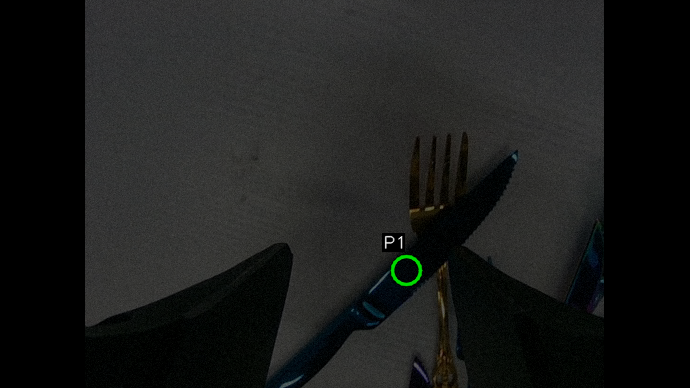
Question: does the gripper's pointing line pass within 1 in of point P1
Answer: no

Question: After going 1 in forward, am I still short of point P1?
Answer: no

